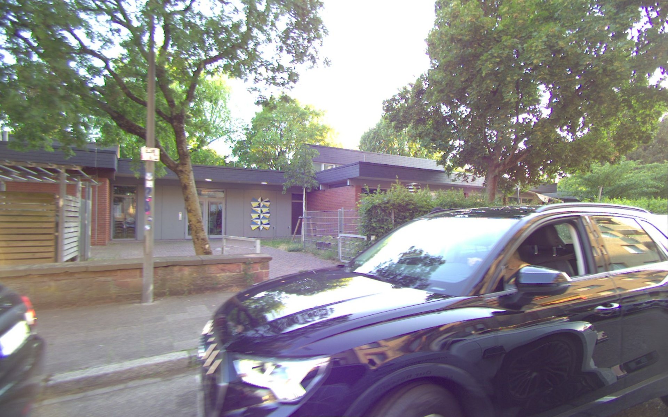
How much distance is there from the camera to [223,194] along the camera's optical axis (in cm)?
1930

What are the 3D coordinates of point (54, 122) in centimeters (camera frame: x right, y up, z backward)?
(-421, 127, -512)

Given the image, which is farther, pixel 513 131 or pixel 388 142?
pixel 388 142

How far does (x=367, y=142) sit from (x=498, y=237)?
208 ft

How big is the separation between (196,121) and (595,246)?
30.5 feet

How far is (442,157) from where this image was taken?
14.4 meters

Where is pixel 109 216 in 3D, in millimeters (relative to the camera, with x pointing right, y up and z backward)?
(-10986, -240, -16552)

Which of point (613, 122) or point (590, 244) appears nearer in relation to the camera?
point (590, 244)

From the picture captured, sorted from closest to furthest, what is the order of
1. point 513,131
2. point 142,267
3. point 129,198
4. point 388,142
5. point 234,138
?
1. point 142,267
2. point 513,131
3. point 129,198
4. point 234,138
5. point 388,142

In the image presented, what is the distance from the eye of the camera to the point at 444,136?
49.1ft

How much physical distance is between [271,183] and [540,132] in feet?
47.9

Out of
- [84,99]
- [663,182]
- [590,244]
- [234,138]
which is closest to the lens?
[590,244]

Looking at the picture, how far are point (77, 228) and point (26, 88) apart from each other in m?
5.92

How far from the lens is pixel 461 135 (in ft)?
44.6

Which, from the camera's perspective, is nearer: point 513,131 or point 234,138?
point 513,131

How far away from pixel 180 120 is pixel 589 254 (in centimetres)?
772

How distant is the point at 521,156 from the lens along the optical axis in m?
14.6

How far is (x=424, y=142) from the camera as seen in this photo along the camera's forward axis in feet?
46.9

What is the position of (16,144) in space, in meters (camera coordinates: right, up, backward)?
(-8.19, 1.64, -8.77)

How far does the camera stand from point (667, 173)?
25.9 metres

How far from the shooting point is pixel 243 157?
38532mm

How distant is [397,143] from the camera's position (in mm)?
61461

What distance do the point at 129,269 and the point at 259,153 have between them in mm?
30547
